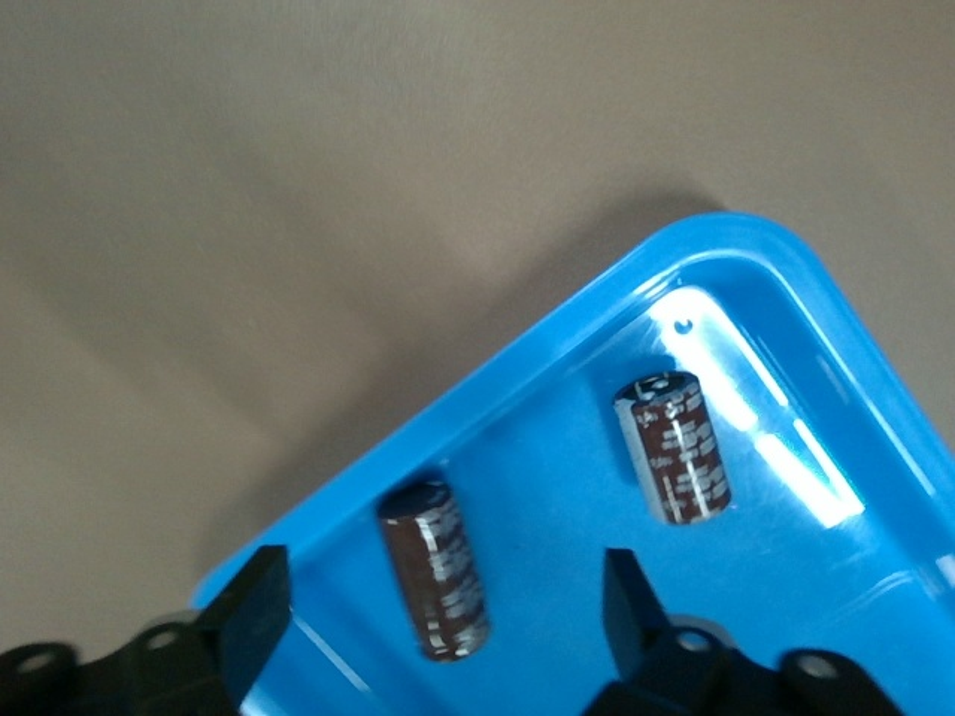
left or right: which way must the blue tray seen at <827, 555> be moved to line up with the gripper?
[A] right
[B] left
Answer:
B
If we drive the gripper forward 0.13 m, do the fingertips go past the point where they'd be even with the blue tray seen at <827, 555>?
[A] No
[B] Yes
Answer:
B
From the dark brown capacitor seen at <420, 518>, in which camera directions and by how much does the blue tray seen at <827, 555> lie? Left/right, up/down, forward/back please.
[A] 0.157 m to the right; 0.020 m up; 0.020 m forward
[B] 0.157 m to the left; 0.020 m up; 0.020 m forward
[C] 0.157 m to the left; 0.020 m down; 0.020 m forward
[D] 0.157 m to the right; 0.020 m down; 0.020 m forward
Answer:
D
